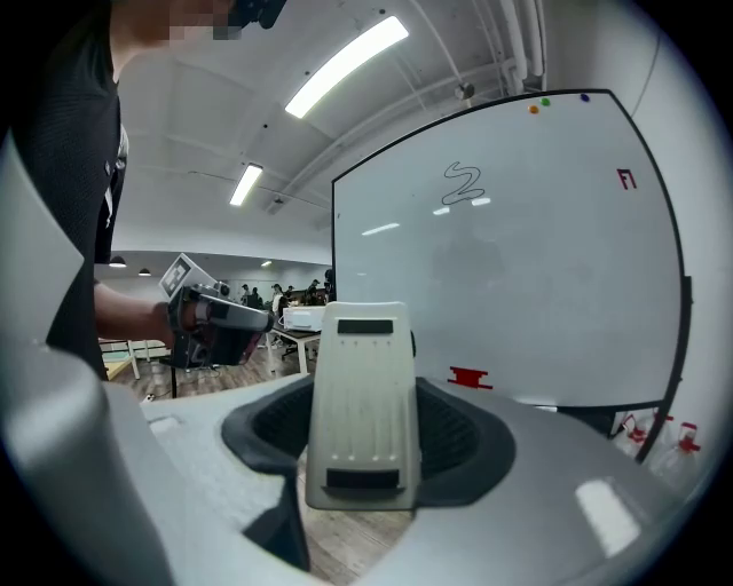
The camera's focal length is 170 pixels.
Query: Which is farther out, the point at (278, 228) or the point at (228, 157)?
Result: point at (278, 228)
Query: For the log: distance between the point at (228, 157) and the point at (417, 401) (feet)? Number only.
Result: 13.1
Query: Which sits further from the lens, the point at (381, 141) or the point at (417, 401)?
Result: point at (381, 141)
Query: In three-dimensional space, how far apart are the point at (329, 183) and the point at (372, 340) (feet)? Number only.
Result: 13.3
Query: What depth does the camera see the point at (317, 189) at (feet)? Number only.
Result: 11.3
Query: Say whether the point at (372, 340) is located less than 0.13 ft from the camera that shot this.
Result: nope
